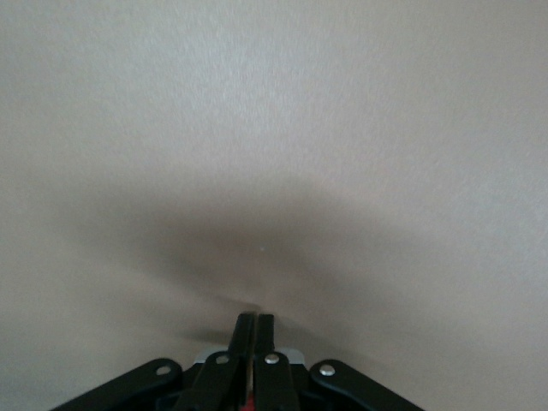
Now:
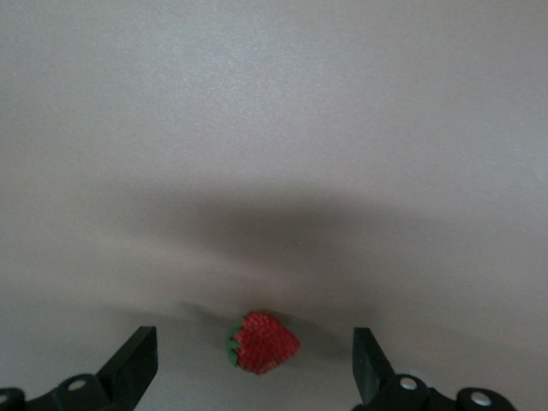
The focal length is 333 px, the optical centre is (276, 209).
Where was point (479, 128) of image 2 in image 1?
[483, 151]
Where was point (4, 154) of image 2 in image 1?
out of view
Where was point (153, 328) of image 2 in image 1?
on the gripper
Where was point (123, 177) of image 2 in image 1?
[59, 135]
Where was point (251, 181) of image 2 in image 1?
[217, 166]
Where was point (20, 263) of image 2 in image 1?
out of view
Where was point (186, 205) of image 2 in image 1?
[133, 181]
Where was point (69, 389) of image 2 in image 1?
on the gripper
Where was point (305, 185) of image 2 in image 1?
[280, 182]
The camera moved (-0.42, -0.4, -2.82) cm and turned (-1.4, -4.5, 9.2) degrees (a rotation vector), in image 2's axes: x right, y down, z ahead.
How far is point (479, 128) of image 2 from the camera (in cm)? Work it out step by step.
Match in image 1: (483, 151)
Lens distortion: small
Without the rotation = (483, 151) rotated by (1.4, 4.5, -9.2) degrees = (509, 103)
Parallax in x = 509 - 479 = 30 px
Pixels from centre = 509 - 276 = 233 px
Depth = (focal length × move right - pixels from centre × move ahead) / parallax = (333 × (-0.42) - 233 × (-2.82)) / 30 = (-139.86 - (-657.06)) / 30 = 517.2 / 30 = 17.2 cm
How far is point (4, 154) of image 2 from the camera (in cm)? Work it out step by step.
Match in image 1: out of view, so can't triangulate
Estimated depth ≈ 16.9 cm
